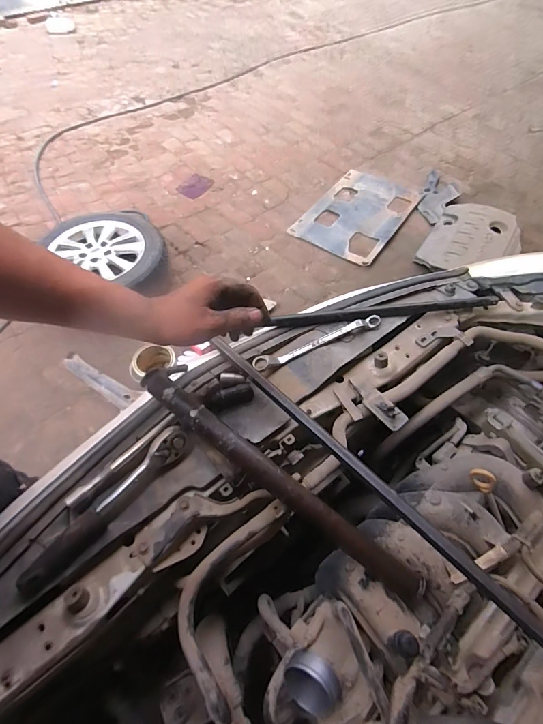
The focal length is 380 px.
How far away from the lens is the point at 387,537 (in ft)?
1.655

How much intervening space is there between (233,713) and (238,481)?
27.4 cm

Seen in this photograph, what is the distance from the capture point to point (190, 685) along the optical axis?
1.888 ft

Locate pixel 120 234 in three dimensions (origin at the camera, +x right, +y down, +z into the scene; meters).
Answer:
(-0.689, -0.580, 1.741)

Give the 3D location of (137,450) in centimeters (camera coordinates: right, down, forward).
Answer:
(-18.0, 11.9, 51.3)

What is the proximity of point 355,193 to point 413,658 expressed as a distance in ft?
7.278

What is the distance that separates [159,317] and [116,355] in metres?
1.256

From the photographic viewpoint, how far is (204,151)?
247.9 cm

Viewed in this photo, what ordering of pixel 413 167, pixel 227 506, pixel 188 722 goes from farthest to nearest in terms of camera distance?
1. pixel 413 167
2. pixel 188 722
3. pixel 227 506

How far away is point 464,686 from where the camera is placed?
0.383m

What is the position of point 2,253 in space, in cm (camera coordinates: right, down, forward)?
(-24.7, -9.9, 35.0)

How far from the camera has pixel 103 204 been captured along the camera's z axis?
7.164 ft

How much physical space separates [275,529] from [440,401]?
0.345 metres

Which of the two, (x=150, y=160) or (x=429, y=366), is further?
(x=150, y=160)

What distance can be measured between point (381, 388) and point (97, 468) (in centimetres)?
42.7

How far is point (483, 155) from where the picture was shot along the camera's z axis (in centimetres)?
233.7

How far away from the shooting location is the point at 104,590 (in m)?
0.448

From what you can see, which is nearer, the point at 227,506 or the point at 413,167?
the point at 227,506

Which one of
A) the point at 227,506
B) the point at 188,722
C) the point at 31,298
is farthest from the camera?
the point at 188,722

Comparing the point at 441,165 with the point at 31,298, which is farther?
the point at 441,165

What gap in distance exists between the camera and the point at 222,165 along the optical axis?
2.367m

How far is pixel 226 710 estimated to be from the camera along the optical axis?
0.443 metres

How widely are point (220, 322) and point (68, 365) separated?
4.344 feet
